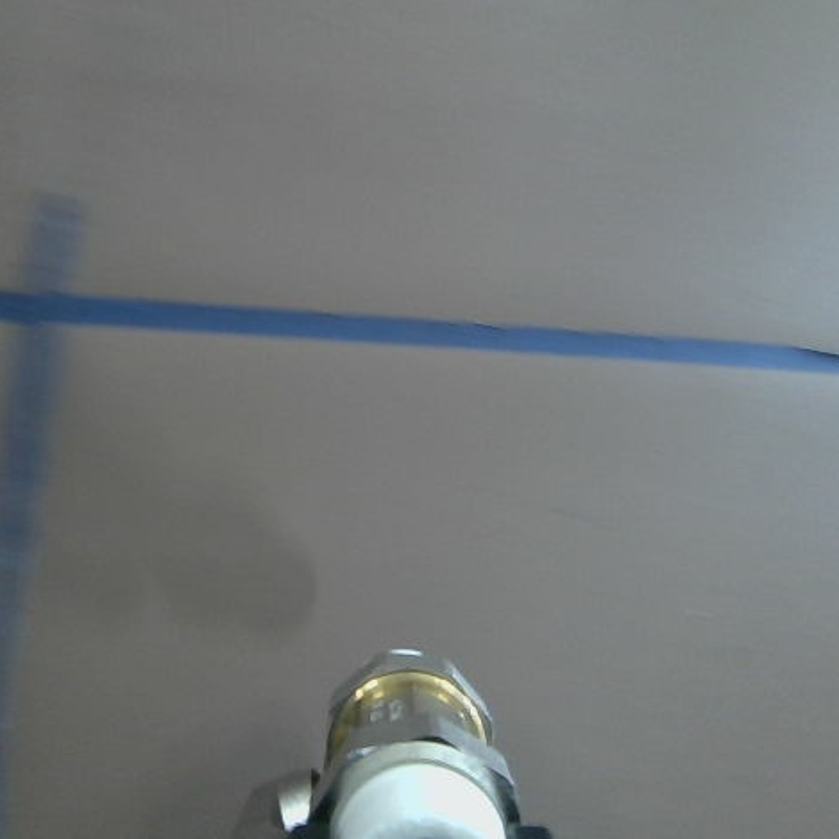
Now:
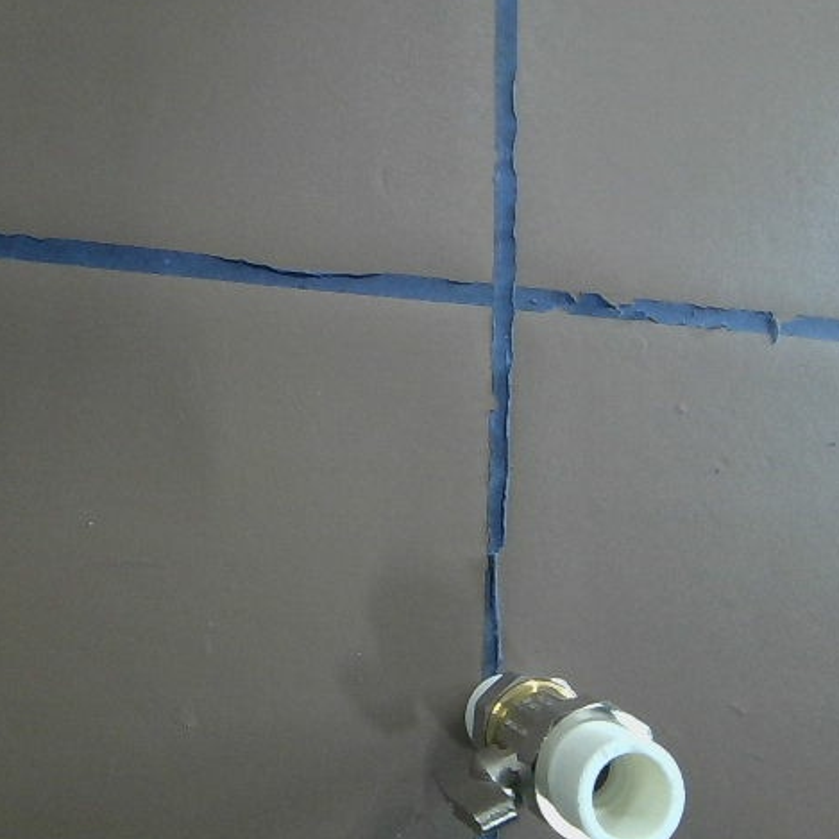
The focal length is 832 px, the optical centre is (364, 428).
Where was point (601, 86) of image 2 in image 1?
out of view
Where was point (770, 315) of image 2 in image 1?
out of view
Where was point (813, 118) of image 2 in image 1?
out of view
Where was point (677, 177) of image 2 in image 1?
out of view
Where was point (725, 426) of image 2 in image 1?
out of view
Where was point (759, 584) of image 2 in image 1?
out of view
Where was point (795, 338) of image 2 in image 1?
out of view
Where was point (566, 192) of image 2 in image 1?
out of view
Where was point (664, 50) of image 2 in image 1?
out of view
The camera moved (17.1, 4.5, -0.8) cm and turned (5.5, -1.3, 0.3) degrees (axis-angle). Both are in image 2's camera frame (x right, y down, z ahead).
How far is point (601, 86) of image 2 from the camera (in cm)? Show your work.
In image 1: out of view, so can't triangulate
Depth ≈ 36.3 cm
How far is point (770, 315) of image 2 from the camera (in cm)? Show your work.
In image 1: out of view, so can't triangulate
Depth ≈ 36.8 cm
